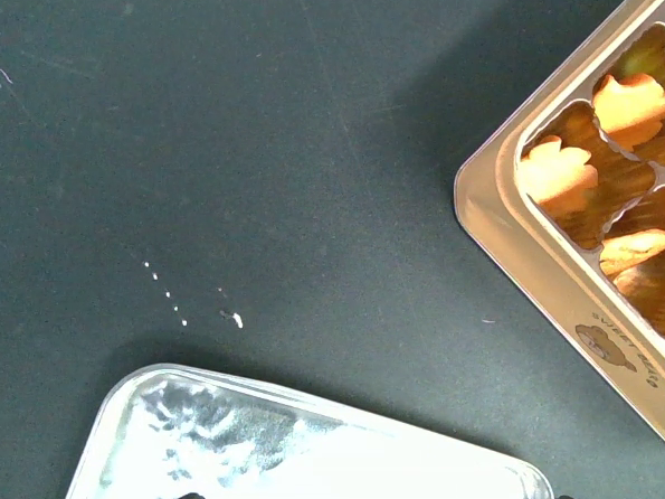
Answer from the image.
Prompt: please estimate depth for pixel [238, 37]
(in inches)
Response: 7.9

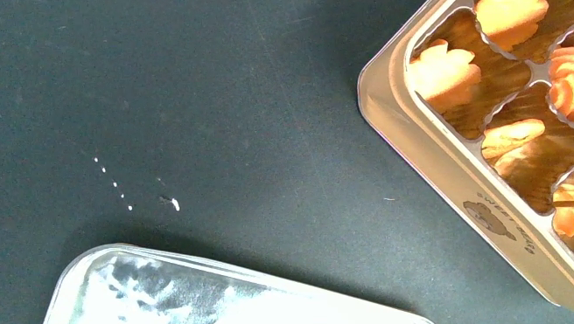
Prompt: please estimate depth for pixel [366, 134]
(in inches)
Response: 7.6

